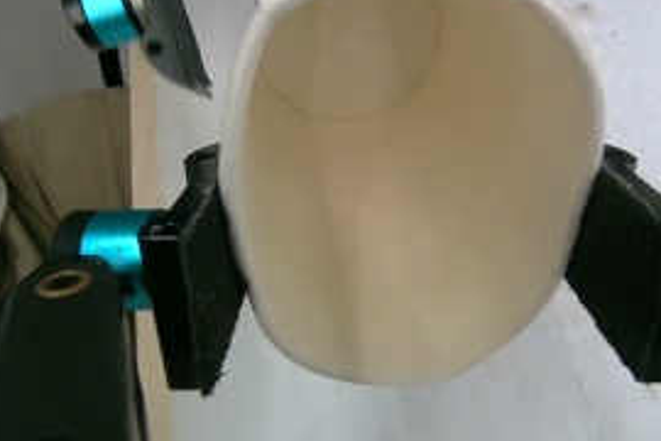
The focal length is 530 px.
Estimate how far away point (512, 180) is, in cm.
11.1
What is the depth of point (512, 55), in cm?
9.6
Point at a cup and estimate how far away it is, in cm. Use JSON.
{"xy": [395, 216], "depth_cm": 13.7}
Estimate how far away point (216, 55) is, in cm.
25.5
